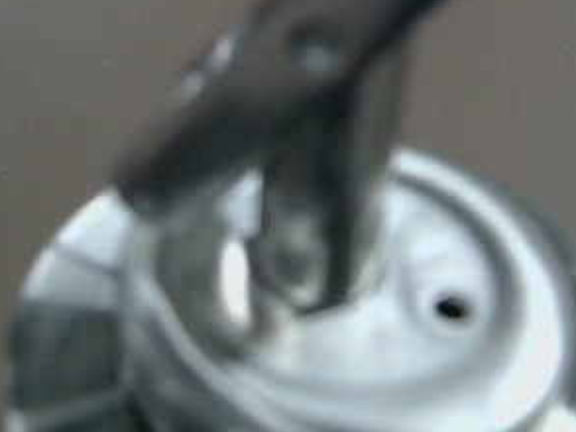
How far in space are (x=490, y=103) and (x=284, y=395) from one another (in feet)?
0.902

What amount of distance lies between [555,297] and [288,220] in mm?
50

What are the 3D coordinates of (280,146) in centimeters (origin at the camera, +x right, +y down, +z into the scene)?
(-0.1, -1.0, 12.4)

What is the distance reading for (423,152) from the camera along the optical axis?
0.366 metres

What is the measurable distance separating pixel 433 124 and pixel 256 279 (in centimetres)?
24.2

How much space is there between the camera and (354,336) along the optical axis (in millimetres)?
145

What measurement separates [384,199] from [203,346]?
1.41 inches

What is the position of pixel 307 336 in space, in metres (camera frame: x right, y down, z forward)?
(0.003, 0.019, 0.144)

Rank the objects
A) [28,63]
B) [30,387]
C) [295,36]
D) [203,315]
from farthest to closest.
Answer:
[28,63]
[30,387]
[203,315]
[295,36]

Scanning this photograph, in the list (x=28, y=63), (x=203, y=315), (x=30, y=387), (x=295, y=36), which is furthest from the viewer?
(x=28, y=63)

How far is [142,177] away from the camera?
0.439 ft

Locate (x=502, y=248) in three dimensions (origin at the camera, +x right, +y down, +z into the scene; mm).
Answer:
(36, 5, 161)

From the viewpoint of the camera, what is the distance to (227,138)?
0.123 metres

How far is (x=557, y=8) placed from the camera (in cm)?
43.9

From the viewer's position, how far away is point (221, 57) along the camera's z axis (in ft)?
0.395

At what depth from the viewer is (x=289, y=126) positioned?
120 mm

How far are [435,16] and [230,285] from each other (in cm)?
31.0

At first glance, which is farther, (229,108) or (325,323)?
(325,323)

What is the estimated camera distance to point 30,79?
381mm

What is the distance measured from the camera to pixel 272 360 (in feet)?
0.463

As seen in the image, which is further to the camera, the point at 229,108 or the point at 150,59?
the point at 150,59

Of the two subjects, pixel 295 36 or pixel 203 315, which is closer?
pixel 295 36
